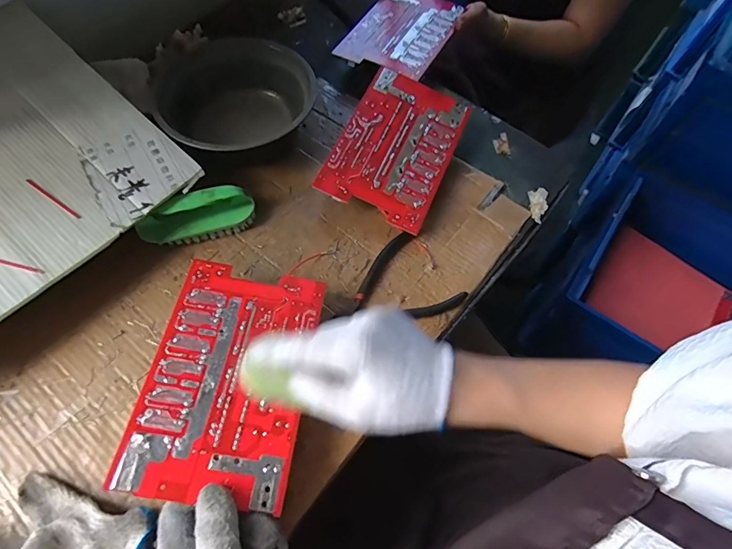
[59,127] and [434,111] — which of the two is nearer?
[59,127]

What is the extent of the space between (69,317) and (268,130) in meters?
0.316

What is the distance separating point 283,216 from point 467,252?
0.710 feet

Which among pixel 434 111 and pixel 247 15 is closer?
pixel 434 111

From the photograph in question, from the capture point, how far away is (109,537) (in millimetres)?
304

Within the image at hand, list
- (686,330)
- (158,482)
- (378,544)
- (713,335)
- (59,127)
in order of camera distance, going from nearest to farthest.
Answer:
(713,335) < (158,482) < (59,127) < (378,544) < (686,330)

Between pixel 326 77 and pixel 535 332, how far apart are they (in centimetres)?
61.2

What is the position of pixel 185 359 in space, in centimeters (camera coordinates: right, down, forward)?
(-15.3, 7.2, 34.7)

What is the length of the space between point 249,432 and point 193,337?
0.313 feet

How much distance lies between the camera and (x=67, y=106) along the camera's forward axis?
1.453 ft

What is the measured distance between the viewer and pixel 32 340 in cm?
39.1

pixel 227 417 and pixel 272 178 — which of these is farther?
pixel 272 178

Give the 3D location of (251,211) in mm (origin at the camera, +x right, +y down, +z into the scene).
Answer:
(-128, -70, 461)

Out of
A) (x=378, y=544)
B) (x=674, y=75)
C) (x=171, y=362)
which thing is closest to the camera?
(x=171, y=362)

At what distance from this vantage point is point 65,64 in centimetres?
46.0

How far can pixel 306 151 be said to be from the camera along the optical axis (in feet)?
1.751

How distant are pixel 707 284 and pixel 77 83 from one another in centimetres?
111.6

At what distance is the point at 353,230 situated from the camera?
1.567 ft

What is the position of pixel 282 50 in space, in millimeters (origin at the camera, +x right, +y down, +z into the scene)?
(-106, -284, 522)

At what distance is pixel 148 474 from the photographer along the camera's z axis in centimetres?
30.3

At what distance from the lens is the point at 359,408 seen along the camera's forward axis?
283 mm

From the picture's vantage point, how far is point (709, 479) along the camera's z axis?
0.208m

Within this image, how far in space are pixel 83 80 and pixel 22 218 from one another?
17.4 centimetres
